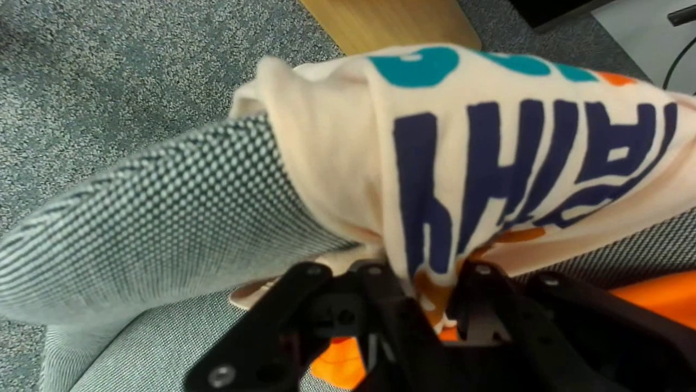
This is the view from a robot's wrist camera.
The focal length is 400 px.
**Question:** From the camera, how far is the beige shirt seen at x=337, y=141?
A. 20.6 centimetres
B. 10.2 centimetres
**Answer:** B

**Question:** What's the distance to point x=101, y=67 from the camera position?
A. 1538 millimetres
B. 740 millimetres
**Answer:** B

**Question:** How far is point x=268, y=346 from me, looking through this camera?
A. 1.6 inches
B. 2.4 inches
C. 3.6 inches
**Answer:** C

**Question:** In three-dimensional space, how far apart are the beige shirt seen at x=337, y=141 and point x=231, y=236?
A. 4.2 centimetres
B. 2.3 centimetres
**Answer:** A

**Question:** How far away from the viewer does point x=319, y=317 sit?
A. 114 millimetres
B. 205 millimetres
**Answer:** A

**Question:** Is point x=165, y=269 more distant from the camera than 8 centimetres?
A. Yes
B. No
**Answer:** A

